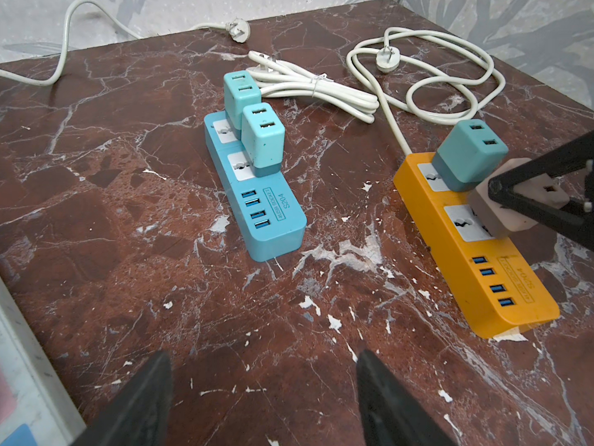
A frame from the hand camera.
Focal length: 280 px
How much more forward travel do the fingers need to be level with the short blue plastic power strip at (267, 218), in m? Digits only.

0.139

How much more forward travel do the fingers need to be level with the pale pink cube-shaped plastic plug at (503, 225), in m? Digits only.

0.121

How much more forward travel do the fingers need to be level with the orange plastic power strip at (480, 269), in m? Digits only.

0.107

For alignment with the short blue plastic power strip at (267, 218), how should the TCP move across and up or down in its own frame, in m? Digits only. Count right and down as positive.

(0.003, 0.024)

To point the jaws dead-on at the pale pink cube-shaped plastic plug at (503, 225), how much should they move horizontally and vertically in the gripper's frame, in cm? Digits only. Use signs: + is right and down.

(18.2, 2.0)

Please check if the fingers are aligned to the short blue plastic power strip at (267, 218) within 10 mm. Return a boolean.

false

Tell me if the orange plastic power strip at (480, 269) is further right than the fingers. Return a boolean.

true

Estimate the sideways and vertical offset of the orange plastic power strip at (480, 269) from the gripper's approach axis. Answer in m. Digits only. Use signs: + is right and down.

(0.164, 0.048)

